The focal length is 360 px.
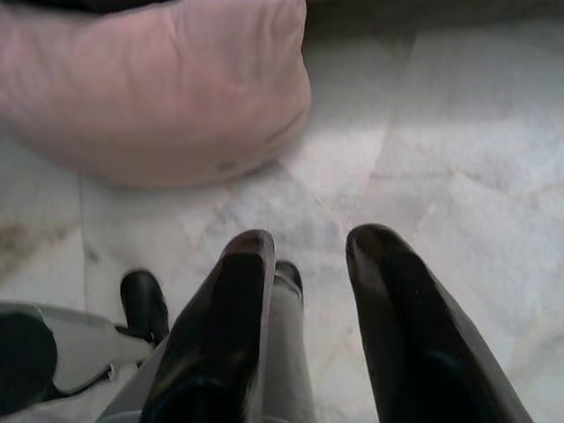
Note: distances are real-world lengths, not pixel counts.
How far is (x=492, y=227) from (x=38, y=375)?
681mm

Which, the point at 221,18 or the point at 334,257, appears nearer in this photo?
the point at 221,18

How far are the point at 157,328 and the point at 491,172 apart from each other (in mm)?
651

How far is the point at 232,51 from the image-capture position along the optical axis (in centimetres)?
35.3

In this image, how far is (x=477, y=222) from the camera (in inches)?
24.93

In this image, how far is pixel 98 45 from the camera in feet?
1.16

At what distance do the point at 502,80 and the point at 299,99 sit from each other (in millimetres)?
439

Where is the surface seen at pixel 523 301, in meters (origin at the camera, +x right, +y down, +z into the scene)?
(0.422, 0.168, 0.620)

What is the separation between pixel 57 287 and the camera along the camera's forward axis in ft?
2.13

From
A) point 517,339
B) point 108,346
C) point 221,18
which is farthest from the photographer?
point 517,339

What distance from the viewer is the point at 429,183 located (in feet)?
2.10

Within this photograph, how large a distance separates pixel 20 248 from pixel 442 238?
77.2 cm

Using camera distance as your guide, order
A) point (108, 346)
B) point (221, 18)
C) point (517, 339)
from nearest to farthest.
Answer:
point (221, 18) → point (108, 346) → point (517, 339)

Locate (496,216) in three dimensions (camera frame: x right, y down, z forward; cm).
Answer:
(38.3, 1.8, 63.4)

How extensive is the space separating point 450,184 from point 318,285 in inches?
11.76

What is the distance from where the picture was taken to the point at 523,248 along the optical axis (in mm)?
629

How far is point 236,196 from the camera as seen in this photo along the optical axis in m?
0.65

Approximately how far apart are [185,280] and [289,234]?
20.5cm

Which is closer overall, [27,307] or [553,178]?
[27,307]

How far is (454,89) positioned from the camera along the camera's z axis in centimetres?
65.9

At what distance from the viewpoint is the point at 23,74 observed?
0.36 metres

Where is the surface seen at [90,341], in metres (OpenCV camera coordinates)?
(-0.215, 0.152, 0.397)
